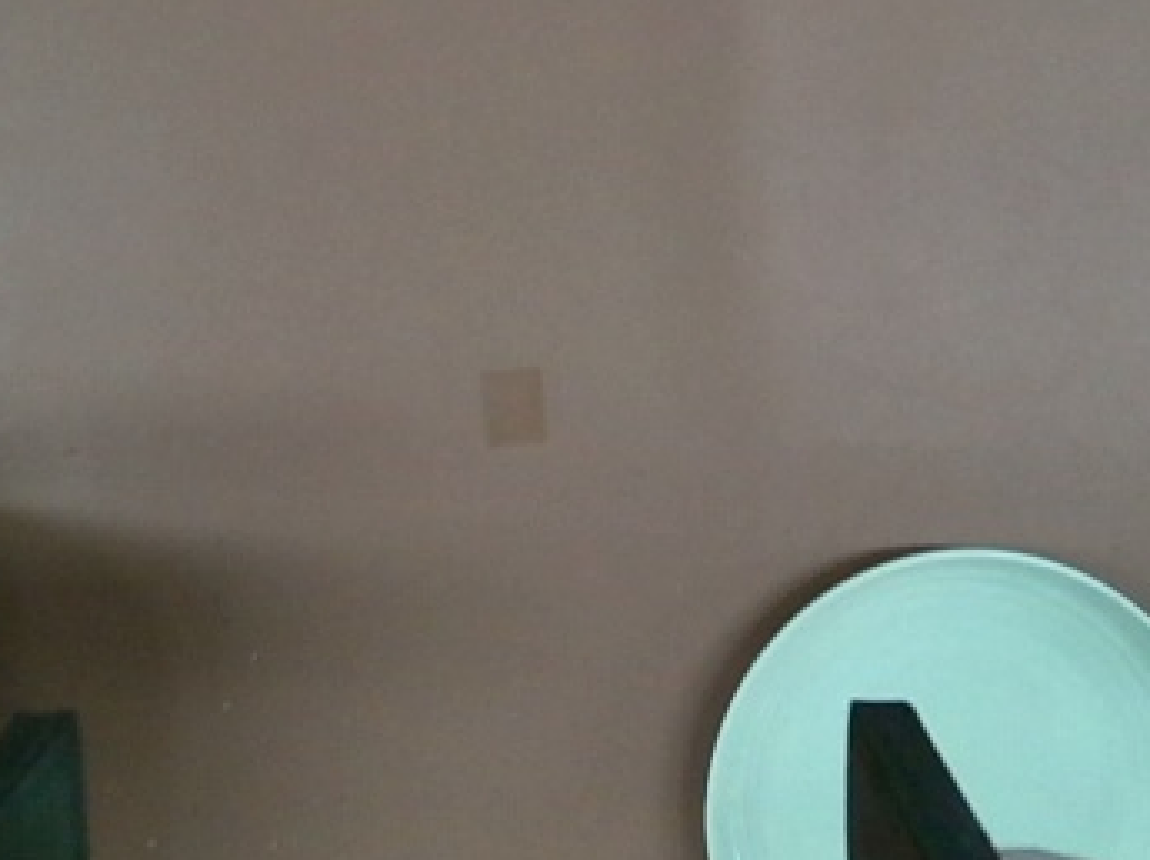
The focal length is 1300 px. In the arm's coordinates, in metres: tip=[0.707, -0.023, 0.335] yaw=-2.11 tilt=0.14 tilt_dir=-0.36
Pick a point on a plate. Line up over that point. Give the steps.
Plate: at (1071, 718)
Spot straight below the gripper: (552, 445)
Error right in the picture: about 0.198 m
Error up in the picture: about -0.107 m
Picture right, in the arm's axes = (cos(yaw), sin(yaw)) = (cos(-2.11), sin(-2.11)) = (-0.513, -0.858)
Picture up, in the arm's axes = (-sin(yaw), cos(yaw)) = (0.858, -0.513)
Move = error right * picture right + error up * picture up = 0.198 * (-0.513, -0.858) + (-0.107) * (0.858, -0.513) = (-0.193, -0.115) m
Goal = tip + move = (0.707, -0.023) + (-0.193, -0.115) = (0.514, -0.138) m
Length of the move = sqrt((-0.193)^2 + (-0.115)^2) = 0.225 m
Lined up already (within 0.02 m)? 0.225 >= 0.02, so no
